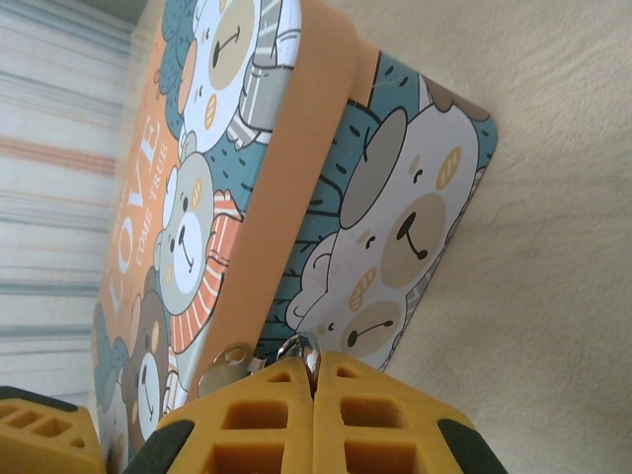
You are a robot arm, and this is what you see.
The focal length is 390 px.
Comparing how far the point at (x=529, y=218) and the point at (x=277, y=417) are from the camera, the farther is the point at (x=529, y=218).
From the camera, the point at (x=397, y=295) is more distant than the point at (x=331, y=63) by 49 mm.
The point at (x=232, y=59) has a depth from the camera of 79 mm.
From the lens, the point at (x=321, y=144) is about 71 mm away.
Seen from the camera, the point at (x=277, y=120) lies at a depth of 65 mm.
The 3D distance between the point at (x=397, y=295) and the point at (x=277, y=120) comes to 69 mm.
